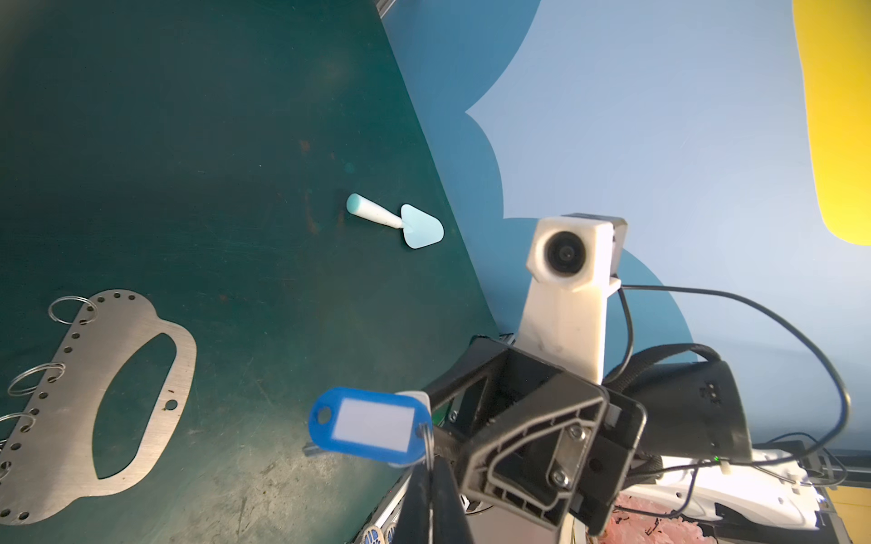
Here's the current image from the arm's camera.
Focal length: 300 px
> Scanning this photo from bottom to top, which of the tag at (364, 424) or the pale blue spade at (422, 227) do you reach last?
the pale blue spade
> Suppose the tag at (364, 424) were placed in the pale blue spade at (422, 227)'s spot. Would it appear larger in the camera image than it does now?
no
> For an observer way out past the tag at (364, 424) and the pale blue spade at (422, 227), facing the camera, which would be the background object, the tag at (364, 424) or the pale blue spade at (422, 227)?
the tag
